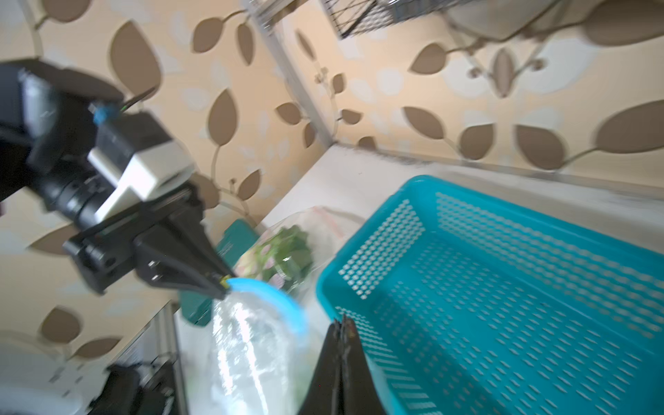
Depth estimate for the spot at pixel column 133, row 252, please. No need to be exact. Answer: 20 centimetres
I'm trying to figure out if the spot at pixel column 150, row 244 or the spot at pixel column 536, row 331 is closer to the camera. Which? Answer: the spot at pixel column 150, row 244
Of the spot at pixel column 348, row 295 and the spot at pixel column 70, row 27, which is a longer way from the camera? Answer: the spot at pixel column 70, row 27
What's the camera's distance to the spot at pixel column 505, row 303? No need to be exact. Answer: 32 centimetres
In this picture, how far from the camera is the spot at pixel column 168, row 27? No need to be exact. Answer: 56 centimetres
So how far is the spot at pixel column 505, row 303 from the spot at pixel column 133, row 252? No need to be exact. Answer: 44 centimetres
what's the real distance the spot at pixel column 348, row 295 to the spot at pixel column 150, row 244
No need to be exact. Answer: 28 centimetres
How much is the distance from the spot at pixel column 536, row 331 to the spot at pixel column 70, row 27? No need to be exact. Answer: 95 centimetres
